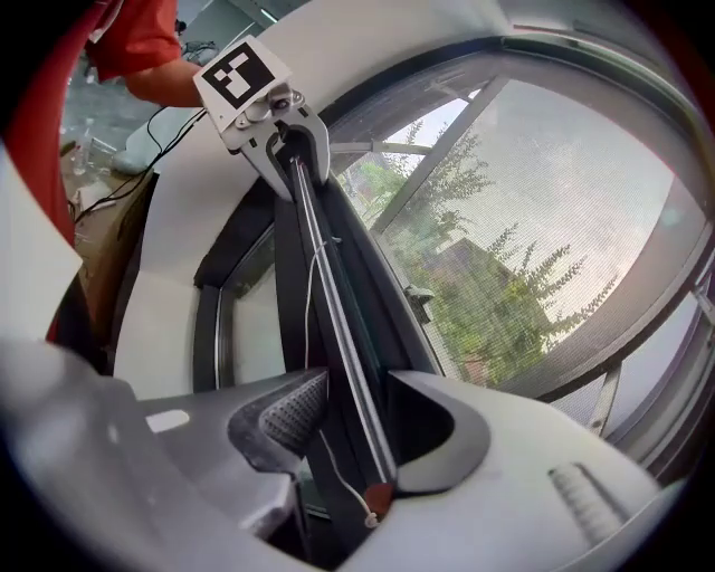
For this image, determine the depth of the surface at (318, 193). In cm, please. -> 17.4
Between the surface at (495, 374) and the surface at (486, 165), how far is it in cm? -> 52.7
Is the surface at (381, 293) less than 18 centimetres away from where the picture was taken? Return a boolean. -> True
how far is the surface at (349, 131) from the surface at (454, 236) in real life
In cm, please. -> 37.8
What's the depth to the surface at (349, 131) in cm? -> 32.3
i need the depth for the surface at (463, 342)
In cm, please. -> 37.8
